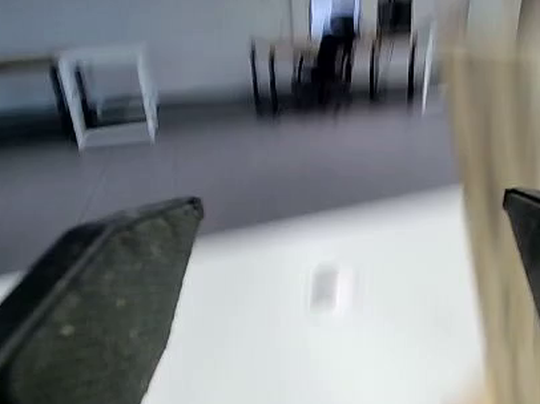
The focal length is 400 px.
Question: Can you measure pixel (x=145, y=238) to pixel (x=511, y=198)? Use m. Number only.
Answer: 0.081

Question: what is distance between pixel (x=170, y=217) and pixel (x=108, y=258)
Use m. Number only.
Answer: 0.023

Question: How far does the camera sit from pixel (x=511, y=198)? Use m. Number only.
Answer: 0.089

